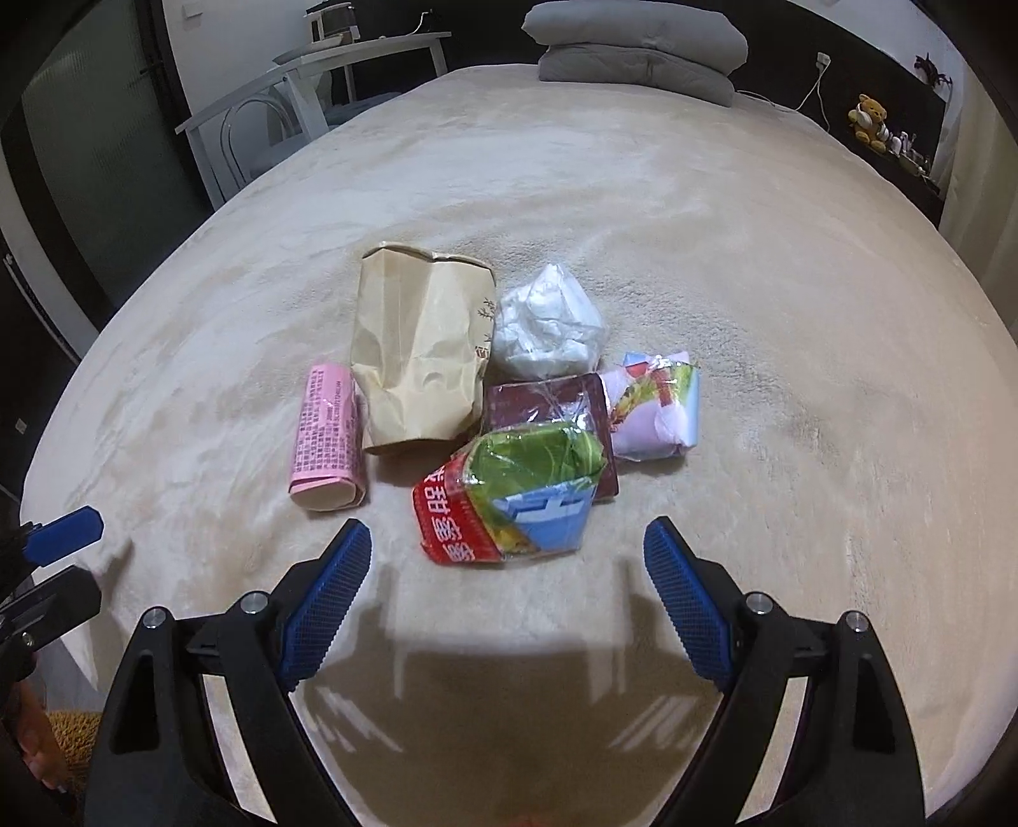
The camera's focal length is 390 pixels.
Q: For the pink-white wrapper, the stationary target, which direction must the pink carton at (326, 438) be moved horizontally in the image?
[A] left
[B] right
A: [B]
Q: If the robot picked up the dark maroon packet, which horizontal direction would it need to carry it to reach the pink carton at (326, 438)?
[A] left
[B] right
A: [A]
Q: Keeping the cream bed cover at (731, 254) where it is, which way must the white plastic wad be moved to reach it, right or left?
[A] left
[B] right
A: [B]
Q: With the camera as the reference point, is the crumpled brown paper bag at (419, 355) farther or closer than the cream bed cover at (731, 254)?
[A] closer
[B] farther
A: [A]
Q: From the camera's view, to reach the pink carton at (326, 438), which way must the red-green-blue snack bag at (515, 502) travel horizontally?
[A] right
[B] left
A: [B]
